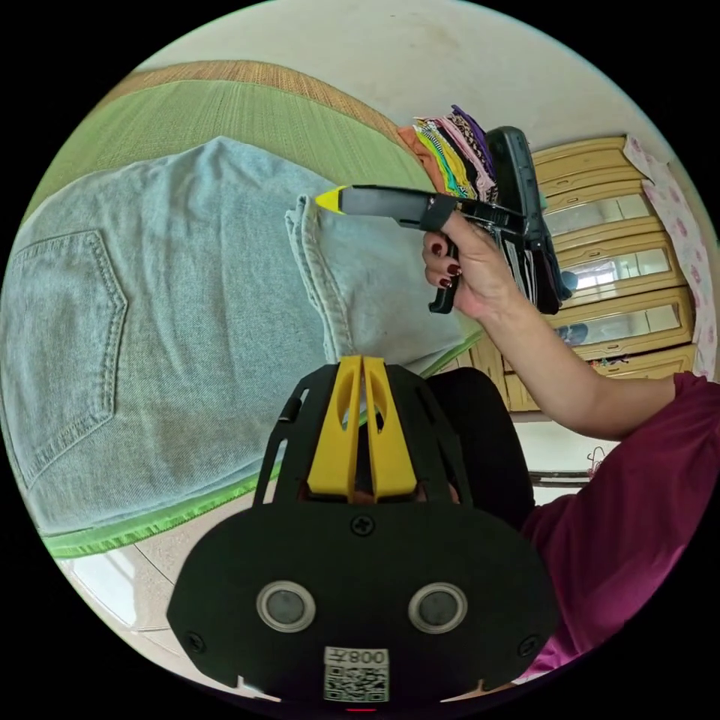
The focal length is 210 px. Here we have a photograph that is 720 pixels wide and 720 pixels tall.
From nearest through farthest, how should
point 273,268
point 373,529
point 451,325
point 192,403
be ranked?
point 373,529 < point 192,403 < point 273,268 < point 451,325

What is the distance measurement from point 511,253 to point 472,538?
1.618m

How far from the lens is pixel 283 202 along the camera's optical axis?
0.900 ft

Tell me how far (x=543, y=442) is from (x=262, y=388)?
9.016ft

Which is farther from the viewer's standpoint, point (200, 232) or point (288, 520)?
point (200, 232)

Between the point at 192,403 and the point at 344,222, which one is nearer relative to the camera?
the point at 192,403

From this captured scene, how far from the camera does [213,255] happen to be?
20.9cm

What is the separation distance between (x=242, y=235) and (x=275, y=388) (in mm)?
221

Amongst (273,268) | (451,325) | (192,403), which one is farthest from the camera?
(451,325)

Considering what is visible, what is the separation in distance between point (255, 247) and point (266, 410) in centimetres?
22.3

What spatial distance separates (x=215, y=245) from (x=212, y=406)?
0.675 feet

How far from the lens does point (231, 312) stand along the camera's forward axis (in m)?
0.225

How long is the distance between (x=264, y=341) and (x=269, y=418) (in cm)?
9.6

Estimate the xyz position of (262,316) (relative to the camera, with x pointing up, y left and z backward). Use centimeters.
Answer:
(6.5, 13.0, -25.0)

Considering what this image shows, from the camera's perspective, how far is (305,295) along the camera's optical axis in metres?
0.295

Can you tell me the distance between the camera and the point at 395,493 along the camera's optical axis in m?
0.063

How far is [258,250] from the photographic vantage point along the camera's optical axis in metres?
0.250

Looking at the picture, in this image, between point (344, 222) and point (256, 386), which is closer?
point (256, 386)

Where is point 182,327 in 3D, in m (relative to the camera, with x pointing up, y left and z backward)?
(0.046, 0.205, -0.186)

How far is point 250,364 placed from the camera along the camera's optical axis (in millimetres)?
234

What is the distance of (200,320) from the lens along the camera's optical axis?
20.0cm

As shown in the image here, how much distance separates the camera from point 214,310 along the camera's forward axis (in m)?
0.211

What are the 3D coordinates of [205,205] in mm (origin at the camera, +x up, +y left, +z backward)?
(225, 219, -191)
